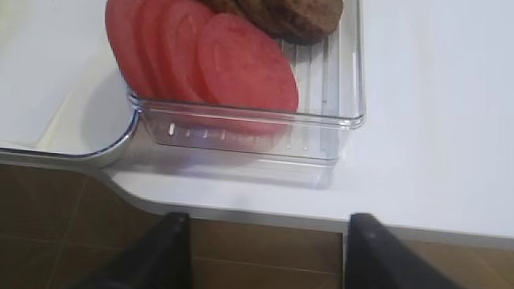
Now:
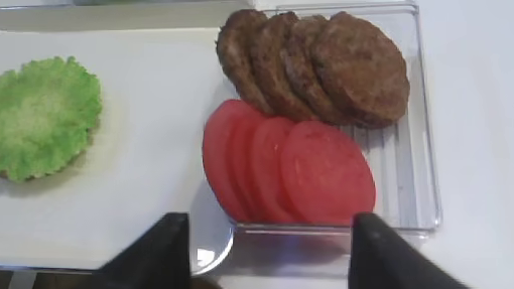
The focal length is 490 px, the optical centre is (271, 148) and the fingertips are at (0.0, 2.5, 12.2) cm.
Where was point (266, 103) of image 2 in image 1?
out of view
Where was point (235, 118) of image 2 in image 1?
out of view
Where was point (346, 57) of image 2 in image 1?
out of view
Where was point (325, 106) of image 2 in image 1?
[253, 2]
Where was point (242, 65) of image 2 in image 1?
out of view
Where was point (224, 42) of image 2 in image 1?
out of view
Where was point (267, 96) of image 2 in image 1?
out of view
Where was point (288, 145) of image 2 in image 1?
[208, 30]
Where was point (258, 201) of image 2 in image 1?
[168, 77]
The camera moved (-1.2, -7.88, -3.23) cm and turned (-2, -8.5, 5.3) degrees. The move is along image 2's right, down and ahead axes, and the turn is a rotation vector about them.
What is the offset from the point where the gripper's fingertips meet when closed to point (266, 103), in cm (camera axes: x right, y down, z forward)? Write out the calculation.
In image 1: out of view, so can't triangulate
Depth ≈ 35.2 cm
Right of the camera = (x - centre x) × depth / focal length = (266 - 271) × 35.2 / 490 = -0.4 cm
Down from the camera = (y - centre y) × depth / focal length = (103 - 148) × 35.2 / 490 = -3.2 cm
Offset = (right, down, depth) - fingertips = (-0.4, -3.2, 35.2) - (0.0, 2.5, 12.2) = (-0.4, -5.7, 23.0) cm
If I closed now, would that point be between the fingertips? no
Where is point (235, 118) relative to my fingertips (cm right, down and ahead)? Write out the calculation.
In image 1: out of view, so can't triangulate
Depth ≈ 32.5 cm
Right of the camera = (x - centre x) × depth / focal length = (235 - 271) × 32.5 / 490 = -2.4 cm
Down from the camera = (y - centre y) × depth / focal length = (118 - 148) × 32.5 / 490 = -2.0 cm
Offset = (right, down, depth) - fingertips = (-2.4, -2.0, 32.5) - (0.0, 2.5, 12.2) = (-2.4, -4.5, 20.3) cm
If I closed now, would that point be between the fingertips? no
